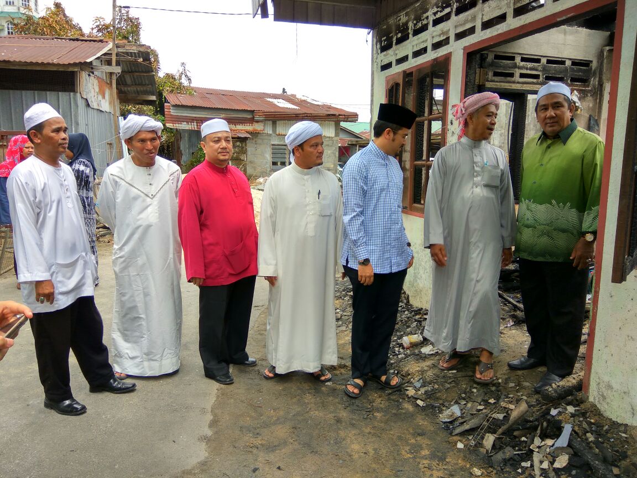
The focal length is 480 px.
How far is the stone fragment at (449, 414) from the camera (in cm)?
309.6
